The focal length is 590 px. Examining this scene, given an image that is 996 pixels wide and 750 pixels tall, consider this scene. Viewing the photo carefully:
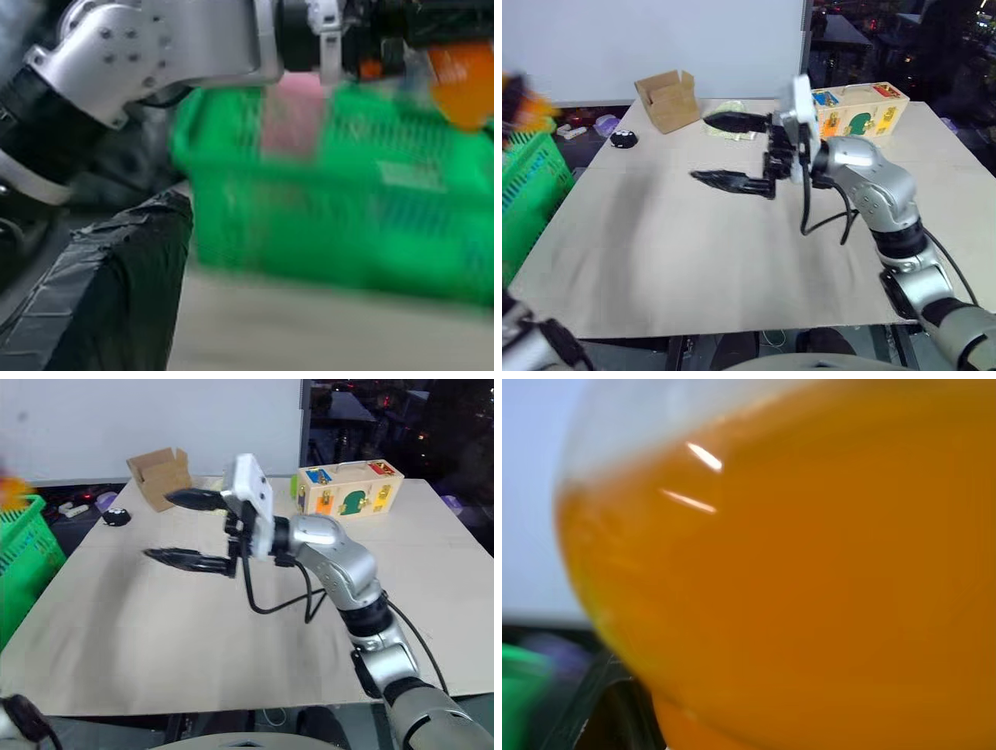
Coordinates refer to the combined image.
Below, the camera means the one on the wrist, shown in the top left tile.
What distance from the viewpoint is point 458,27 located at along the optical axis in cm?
30.7

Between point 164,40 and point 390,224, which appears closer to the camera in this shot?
point 164,40

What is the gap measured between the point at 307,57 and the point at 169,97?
0.280ft

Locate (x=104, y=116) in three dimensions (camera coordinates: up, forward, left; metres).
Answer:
(0.037, 0.331, 0.076)

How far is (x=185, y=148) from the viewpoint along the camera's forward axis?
57.6 cm

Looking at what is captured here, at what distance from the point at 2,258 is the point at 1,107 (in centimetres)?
7.8

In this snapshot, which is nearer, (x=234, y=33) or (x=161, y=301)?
(x=161, y=301)

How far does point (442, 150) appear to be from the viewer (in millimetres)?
793

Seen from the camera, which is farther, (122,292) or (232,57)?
(232,57)

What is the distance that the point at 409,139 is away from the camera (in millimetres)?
796

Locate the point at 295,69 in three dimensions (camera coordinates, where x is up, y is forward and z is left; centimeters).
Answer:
(6.9, 34.6, -2.9)

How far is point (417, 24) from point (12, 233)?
24.1 centimetres

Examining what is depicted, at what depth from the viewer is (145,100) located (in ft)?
1.13

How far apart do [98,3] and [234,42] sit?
0.242ft

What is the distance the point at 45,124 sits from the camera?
322mm

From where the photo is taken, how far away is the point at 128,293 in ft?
0.25

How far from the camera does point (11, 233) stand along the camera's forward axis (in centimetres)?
32.3
